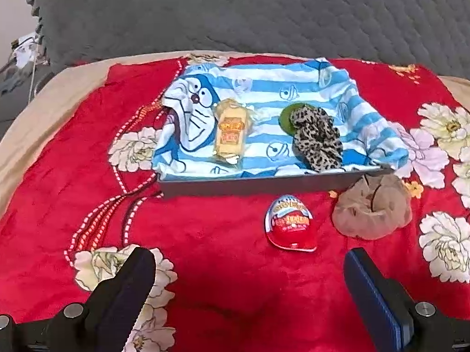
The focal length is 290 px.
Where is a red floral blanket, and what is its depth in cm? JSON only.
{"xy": [238, 343], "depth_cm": 23.6}
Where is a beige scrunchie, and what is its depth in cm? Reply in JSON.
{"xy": [372, 207], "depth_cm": 30.8}
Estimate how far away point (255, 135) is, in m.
0.440
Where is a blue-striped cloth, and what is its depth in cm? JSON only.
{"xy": [257, 99], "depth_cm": 50.1}
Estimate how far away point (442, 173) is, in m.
0.374
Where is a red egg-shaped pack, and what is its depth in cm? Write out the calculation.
Position in the image: (292, 224)
Endpoints: (290, 195), (290, 251)
Size in the image = 251 - 195 = 56 px
Physical size ≈ 6.2 cm
Depth = focal length * physical size / size in the image = 290 * 6.2 / 56 = 32.1 cm
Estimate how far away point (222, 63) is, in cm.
61.0
